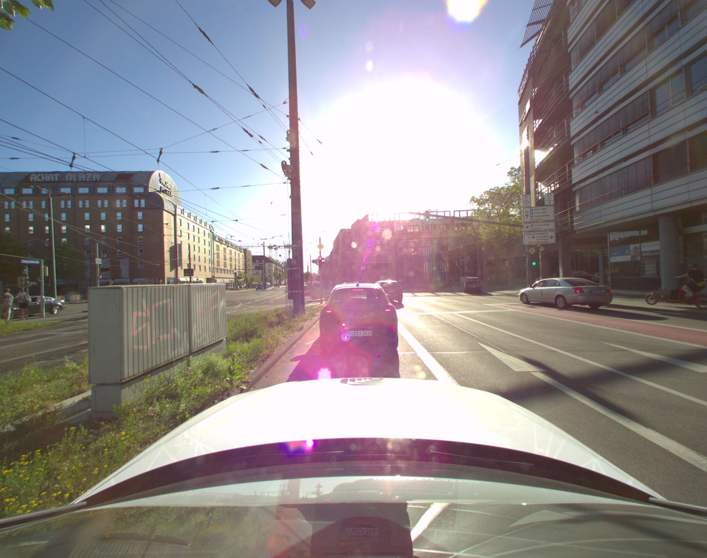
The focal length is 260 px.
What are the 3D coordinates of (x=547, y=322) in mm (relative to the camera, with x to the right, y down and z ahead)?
(6184, 1468, 8680)

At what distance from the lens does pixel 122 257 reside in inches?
2323

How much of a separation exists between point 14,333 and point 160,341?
13.4 m

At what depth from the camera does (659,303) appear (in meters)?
12.1

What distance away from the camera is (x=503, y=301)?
16563mm

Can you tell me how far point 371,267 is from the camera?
7660cm

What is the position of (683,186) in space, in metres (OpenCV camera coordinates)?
(14.59, -4.05, 11.89)

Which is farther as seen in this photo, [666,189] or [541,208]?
[541,208]

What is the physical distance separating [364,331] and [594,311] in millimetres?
11499

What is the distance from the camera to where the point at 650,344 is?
18.9ft

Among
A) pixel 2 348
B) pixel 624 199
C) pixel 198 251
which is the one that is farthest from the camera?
pixel 198 251

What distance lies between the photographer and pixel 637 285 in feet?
54.4

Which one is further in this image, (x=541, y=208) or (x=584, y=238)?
(x=584, y=238)

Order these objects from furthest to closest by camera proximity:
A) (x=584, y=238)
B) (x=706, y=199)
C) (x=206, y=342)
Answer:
1. (x=584, y=238)
2. (x=706, y=199)
3. (x=206, y=342)

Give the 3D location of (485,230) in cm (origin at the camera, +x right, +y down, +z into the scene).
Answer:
(2078, -766, 4332)

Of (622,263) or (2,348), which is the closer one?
(2,348)

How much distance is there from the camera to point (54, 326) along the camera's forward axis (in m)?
12.3

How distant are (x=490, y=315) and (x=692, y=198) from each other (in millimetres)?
10565

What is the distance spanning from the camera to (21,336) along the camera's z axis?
10.2 m

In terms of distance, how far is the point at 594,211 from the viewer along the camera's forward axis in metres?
16.8

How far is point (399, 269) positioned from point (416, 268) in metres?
7.16

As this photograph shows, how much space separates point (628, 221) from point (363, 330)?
18.1 metres

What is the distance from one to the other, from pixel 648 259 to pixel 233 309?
2593cm
